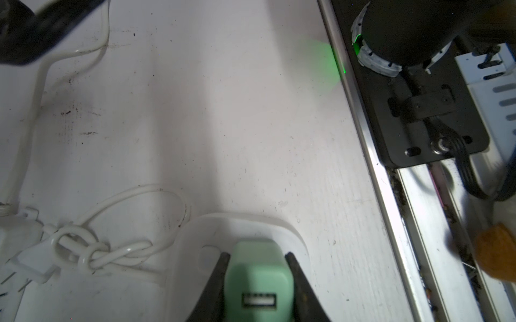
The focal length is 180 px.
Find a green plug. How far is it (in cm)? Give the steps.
Pixel: (258, 280)
Endpoints: (224, 280), (293, 280)
Apparent size = 293 − 224 = 69 px
Actual size ≈ 2.6 cm
Distance from the camera = focal length × actual size ÷ apparent size = 180 × 2.6 ÷ 69 = 6.8 cm
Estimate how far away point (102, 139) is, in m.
0.187
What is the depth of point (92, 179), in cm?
18.1
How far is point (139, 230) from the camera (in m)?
0.165
